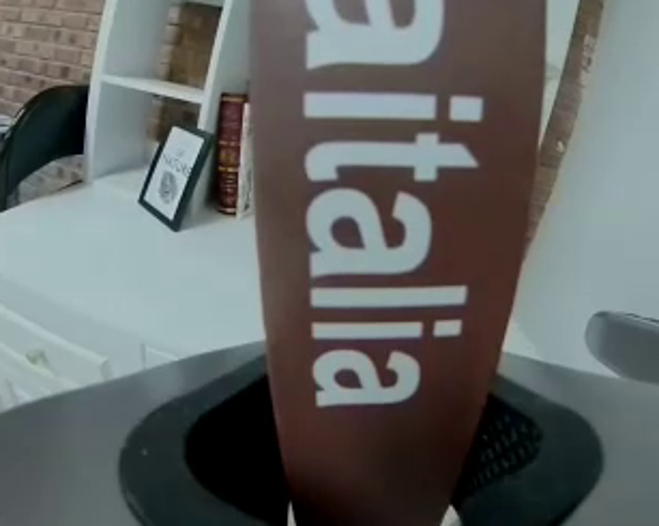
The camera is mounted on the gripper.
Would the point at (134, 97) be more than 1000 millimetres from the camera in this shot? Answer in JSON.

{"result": false}

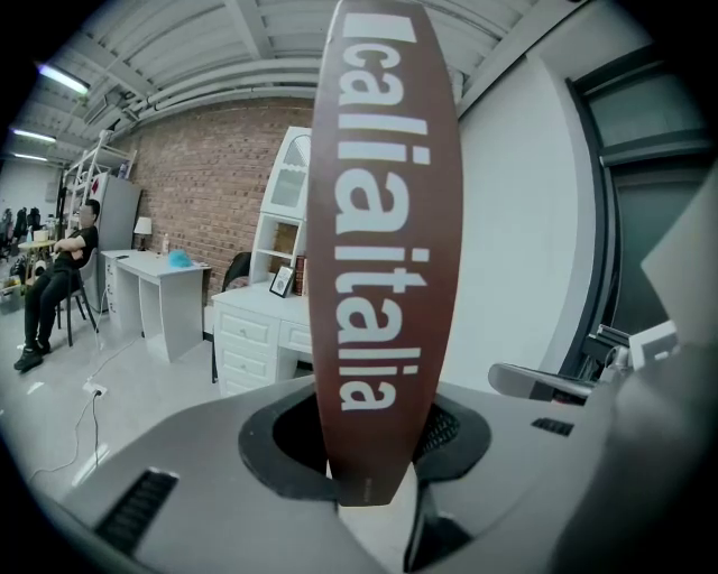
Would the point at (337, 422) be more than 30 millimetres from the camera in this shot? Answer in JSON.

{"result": true}

